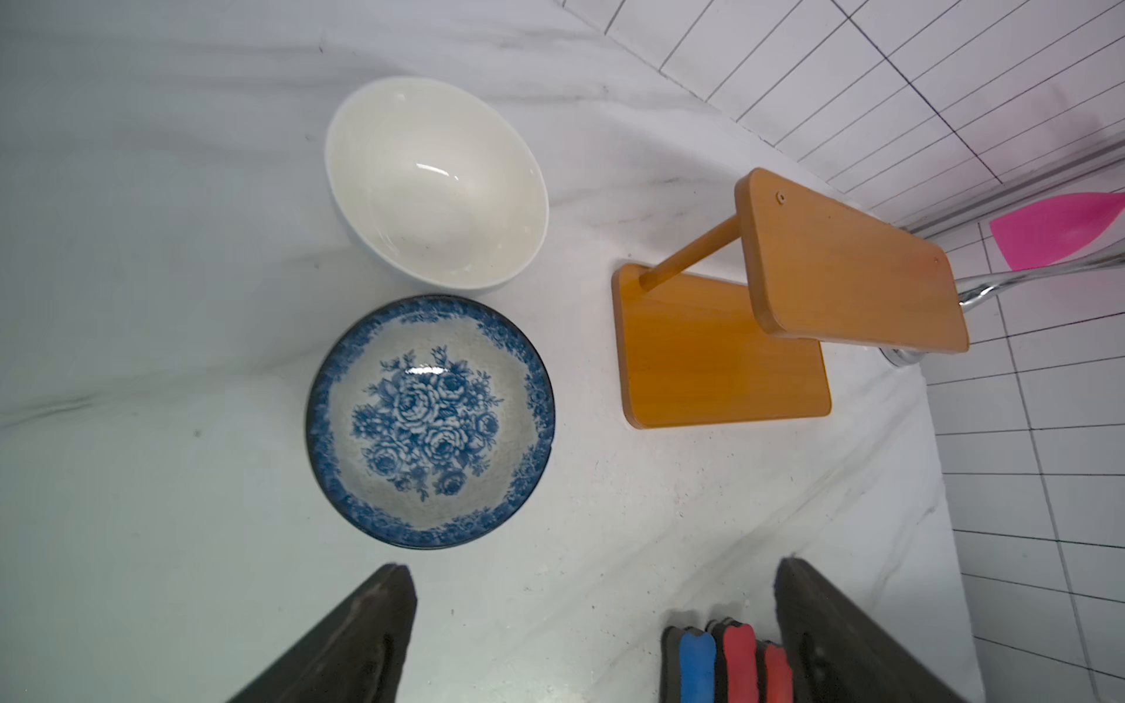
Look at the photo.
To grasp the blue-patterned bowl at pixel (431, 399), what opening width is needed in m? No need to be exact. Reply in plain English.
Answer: That'd be about 0.12 m.
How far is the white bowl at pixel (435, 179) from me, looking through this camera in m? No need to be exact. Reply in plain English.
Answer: Roughly 0.27 m from the viewpoint.
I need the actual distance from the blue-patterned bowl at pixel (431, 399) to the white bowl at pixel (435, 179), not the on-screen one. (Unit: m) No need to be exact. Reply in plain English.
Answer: 0.14 m or so.
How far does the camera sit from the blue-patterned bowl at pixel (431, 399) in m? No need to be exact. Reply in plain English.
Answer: The blue-patterned bowl at pixel (431, 399) sits about 0.24 m away.
